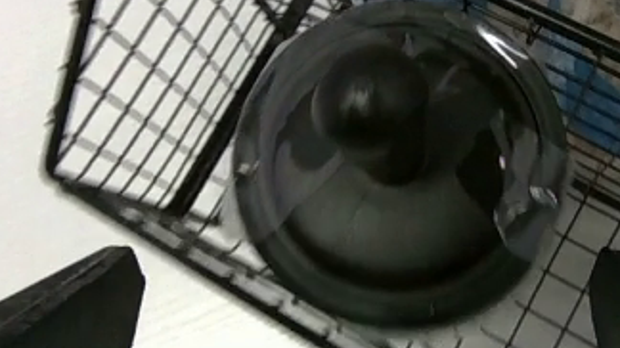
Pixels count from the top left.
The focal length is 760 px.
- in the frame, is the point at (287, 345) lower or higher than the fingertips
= Lower
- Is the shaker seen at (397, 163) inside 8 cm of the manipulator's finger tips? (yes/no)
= Yes
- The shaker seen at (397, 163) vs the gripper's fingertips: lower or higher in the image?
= Higher
